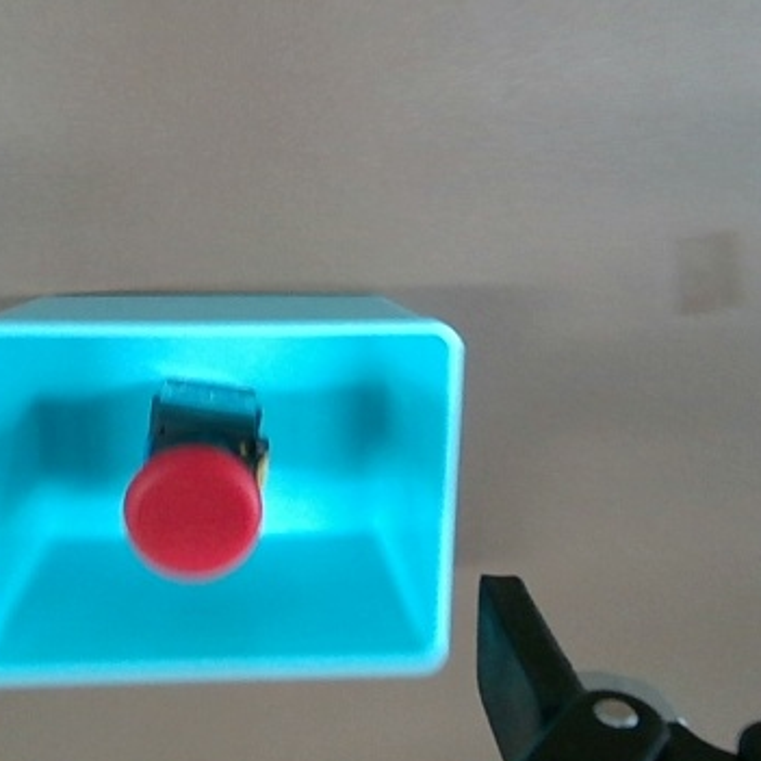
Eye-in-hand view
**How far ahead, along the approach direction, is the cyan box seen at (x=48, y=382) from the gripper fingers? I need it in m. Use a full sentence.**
In the pointing direction, the distance still to close between the jaws and the cyan box seen at (x=48, y=382) is 0.143 m.

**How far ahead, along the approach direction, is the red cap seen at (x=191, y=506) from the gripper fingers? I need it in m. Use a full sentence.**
In the pointing direction, the distance still to close between the jaws and the red cap seen at (x=191, y=506) is 0.066 m.

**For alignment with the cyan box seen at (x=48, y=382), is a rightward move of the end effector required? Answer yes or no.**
no

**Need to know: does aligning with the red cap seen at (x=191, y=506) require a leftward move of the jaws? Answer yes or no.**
yes

